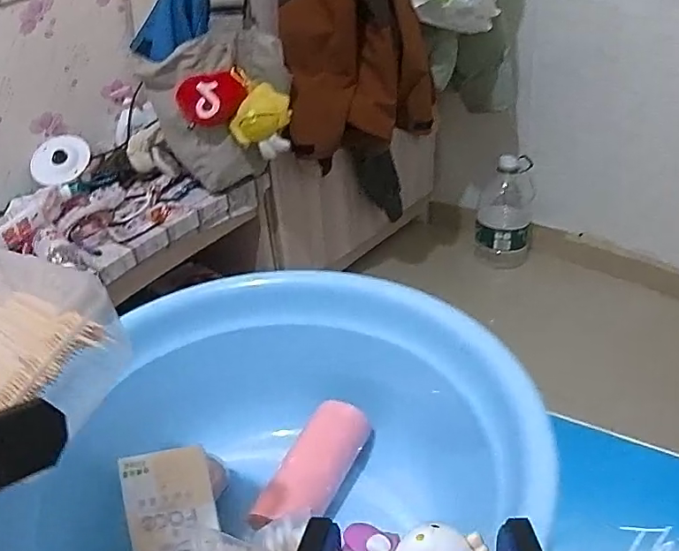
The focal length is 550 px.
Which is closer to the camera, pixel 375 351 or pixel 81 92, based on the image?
pixel 375 351

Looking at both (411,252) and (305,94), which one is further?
(411,252)

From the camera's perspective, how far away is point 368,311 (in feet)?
0.99

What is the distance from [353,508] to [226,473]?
0.07 meters

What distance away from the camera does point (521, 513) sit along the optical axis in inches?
6.66

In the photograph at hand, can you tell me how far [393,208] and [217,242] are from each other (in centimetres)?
46.6

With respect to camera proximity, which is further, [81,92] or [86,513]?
[81,92]

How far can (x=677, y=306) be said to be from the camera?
1318 millimetres

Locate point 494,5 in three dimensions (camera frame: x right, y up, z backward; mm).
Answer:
(301, 594, -1028)

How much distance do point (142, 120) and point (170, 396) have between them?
1062 millimetres

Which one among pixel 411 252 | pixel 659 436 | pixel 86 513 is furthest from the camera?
pixel 411 252

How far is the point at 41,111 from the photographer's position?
1.07 meters

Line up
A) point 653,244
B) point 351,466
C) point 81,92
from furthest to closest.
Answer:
1. point 653,244
2. point 81,92
3. point 351,466

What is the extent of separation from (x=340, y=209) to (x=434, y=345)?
1088 mm

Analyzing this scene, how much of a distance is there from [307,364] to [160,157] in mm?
911

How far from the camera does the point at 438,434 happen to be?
269 mm

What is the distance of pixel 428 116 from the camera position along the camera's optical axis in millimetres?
1129

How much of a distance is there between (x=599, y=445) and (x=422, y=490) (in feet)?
0.41

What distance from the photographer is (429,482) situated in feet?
0.89

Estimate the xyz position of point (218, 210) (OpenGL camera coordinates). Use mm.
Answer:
(-235, 131, -1038)

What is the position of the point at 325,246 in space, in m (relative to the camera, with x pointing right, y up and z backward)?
(-0.035, 0.072, -1.350)

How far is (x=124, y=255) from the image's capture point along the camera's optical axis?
88.2cm

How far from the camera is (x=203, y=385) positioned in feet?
1.04
